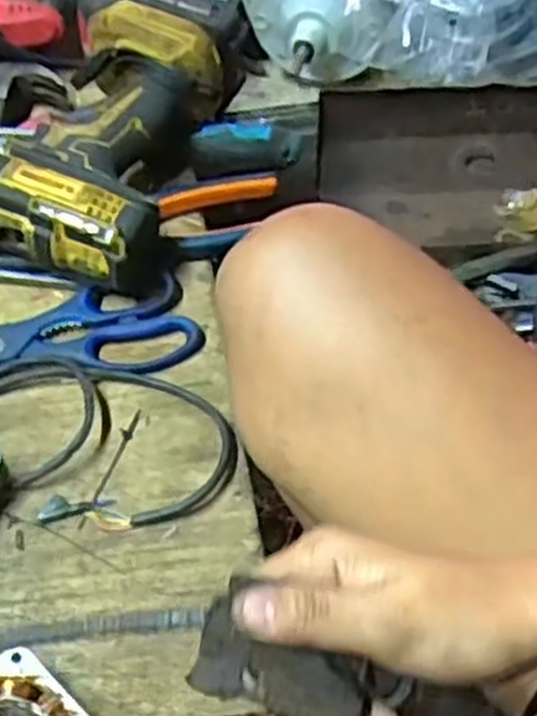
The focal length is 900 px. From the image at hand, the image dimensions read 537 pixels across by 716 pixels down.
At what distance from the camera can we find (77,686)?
42.5 cm

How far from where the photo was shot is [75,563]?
1.524 feet

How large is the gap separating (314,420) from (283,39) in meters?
0.557

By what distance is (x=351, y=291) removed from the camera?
0.451 metres

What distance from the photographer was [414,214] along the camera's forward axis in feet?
3.028

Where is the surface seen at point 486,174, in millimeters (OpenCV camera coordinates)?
(218, -182, 931)

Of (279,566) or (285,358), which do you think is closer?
(279,566)

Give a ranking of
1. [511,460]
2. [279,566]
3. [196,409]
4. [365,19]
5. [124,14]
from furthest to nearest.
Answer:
1. [365,19]
2. [124,14]
3. [196,409]
4. [511,460]
5. [279,566]

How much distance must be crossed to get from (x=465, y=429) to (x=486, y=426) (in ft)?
0.034

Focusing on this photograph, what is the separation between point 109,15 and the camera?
0.605m

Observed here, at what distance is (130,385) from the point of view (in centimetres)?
53.2

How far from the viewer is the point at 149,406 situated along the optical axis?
0.524m

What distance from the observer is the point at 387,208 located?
3.017ft

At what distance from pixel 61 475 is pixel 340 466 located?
0.157m

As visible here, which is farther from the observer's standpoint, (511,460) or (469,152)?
(469,152)

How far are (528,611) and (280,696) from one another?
9.4cm

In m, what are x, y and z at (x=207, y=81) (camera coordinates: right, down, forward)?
(-0.040, -0.181, 0.608)

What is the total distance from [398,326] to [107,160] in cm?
22.8

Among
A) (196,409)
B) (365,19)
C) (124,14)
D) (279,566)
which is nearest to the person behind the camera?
(279,566)

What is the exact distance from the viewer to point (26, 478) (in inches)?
19.30

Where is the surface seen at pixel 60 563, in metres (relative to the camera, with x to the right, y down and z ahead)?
(-0.109, 0.108, 0.465)

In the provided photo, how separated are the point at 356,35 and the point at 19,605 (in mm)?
620

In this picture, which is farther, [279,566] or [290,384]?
[290,384]
